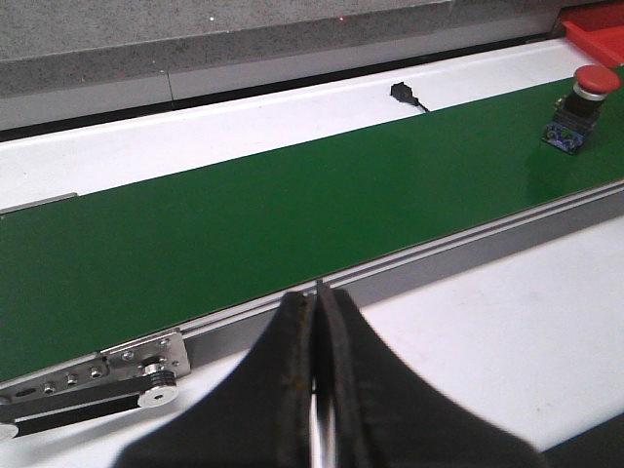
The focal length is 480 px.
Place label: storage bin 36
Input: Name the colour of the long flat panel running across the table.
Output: The long flat panel is dark green.
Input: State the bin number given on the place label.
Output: Bin 36
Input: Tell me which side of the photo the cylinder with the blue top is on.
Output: Its top is red, on the right.
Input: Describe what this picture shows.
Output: A dark gripper points over a white surface towards a long flat panel with a metal edge, with a small dark object with a round top standing at its far end.
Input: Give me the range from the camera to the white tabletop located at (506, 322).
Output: The white tabletop located at (506, 322) lies at roughly 417 mm from the camera.
